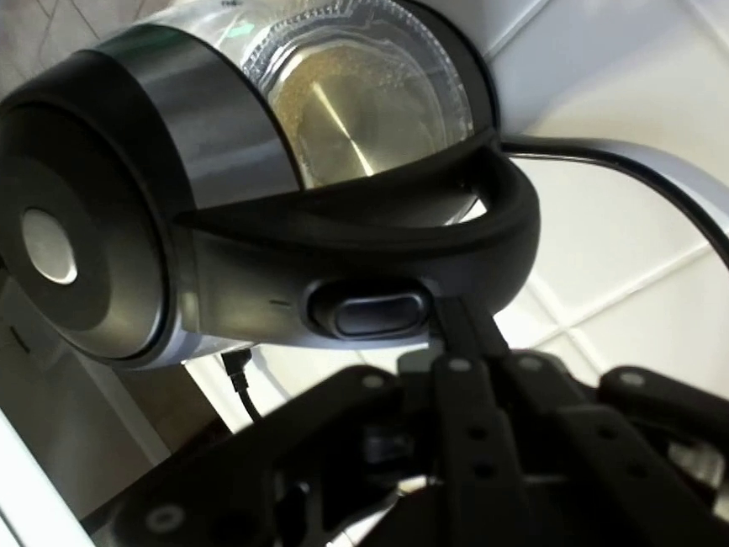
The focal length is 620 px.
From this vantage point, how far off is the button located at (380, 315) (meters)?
0.185 m.
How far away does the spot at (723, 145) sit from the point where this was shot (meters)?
0.310 m.
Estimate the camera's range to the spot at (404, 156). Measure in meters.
0.334 m.
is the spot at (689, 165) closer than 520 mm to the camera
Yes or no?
Yes.
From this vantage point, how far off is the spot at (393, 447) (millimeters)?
123 mm.
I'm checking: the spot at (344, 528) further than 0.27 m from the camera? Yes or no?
No.
